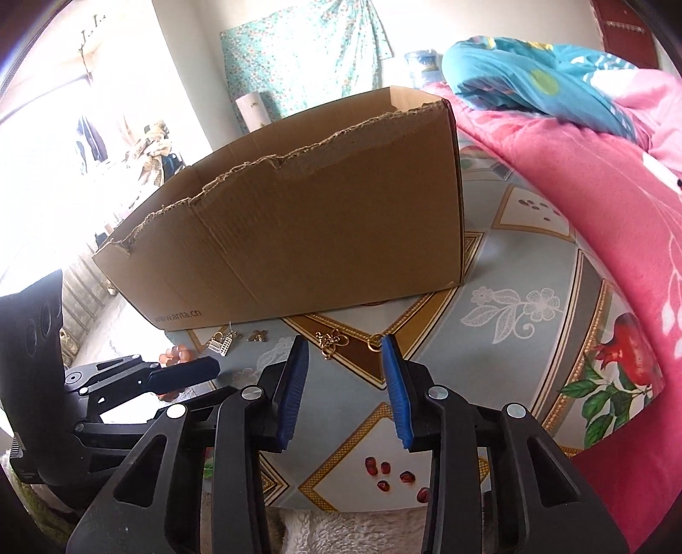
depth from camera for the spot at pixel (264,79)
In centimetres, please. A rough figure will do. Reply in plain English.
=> Around 158 cm.
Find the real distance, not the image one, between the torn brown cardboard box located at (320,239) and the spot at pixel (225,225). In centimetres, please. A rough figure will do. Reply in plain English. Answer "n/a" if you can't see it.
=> 6 cm
